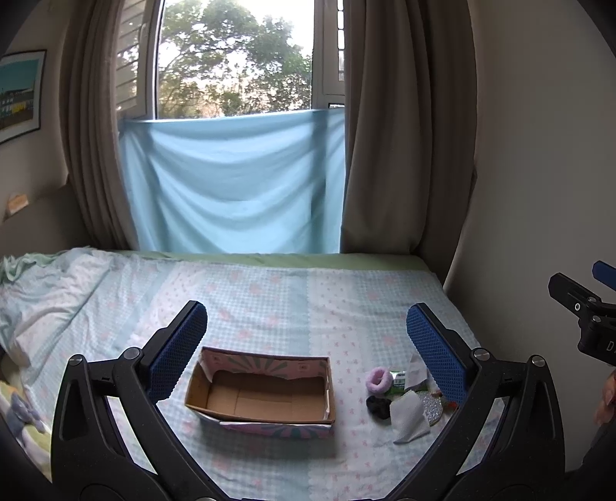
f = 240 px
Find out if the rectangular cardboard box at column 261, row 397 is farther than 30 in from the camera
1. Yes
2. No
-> 2. No
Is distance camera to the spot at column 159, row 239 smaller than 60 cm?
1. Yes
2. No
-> 2. No
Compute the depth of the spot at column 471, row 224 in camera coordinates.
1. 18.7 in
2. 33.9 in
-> 2. 33.9 in
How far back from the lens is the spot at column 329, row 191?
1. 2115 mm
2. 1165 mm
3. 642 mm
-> 2. 1165 mm
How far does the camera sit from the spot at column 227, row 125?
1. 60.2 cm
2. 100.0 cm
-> 2. 100.0 cm
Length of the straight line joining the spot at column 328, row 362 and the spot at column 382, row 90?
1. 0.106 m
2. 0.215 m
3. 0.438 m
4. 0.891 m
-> 4. 0.891 m
